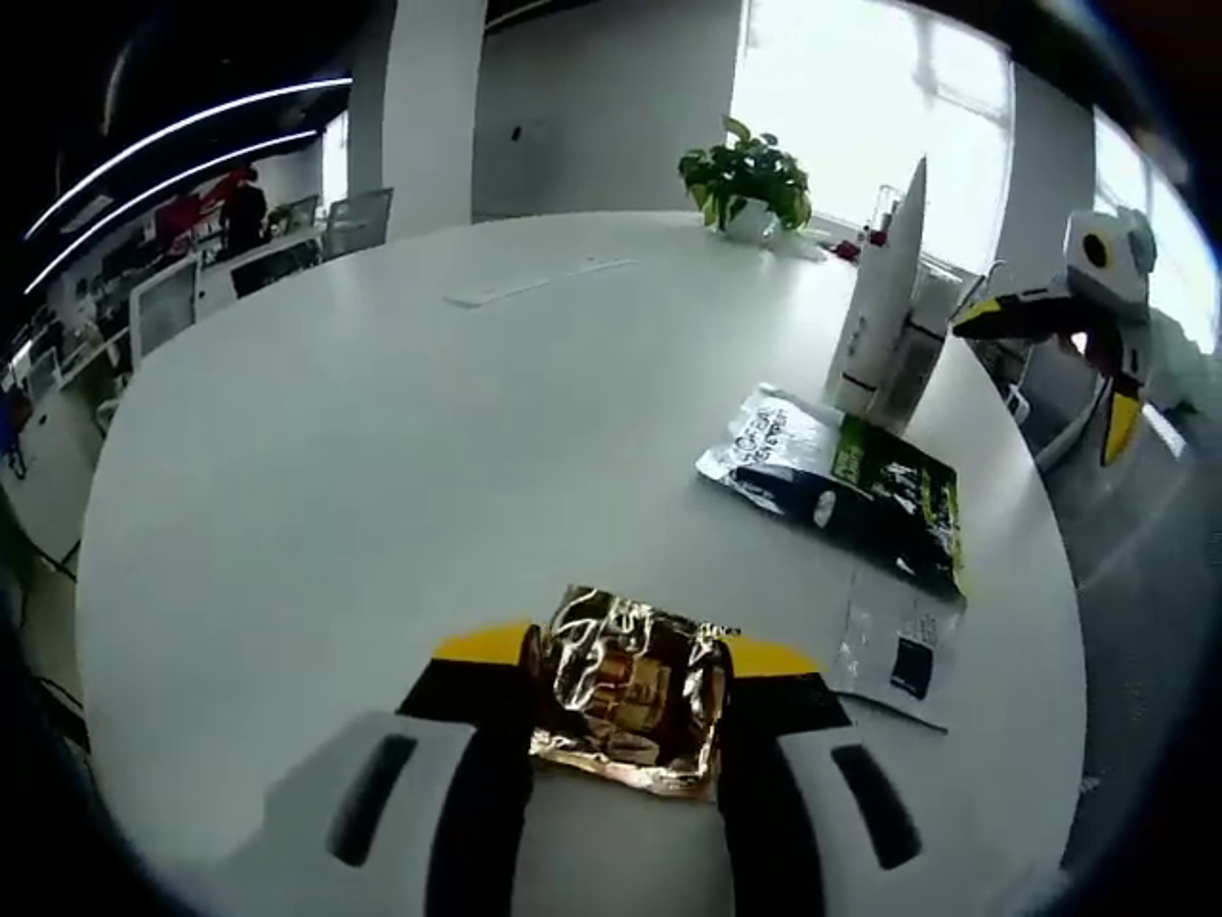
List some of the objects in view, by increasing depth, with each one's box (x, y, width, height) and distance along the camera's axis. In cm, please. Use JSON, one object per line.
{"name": "clear plastic packet", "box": [827, 569, 137, 163], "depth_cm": 12.0}
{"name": "clear plastic packet", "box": [697, 384, 265, 214], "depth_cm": 18.6}
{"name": "white rocket model", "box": [825, 159, 134, 273], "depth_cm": 19.7}
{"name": "green potted plant", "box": [678, 117, 133, 126], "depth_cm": 80.9}
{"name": "office chair", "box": [323, 187, 70, 73], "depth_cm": 139.3}

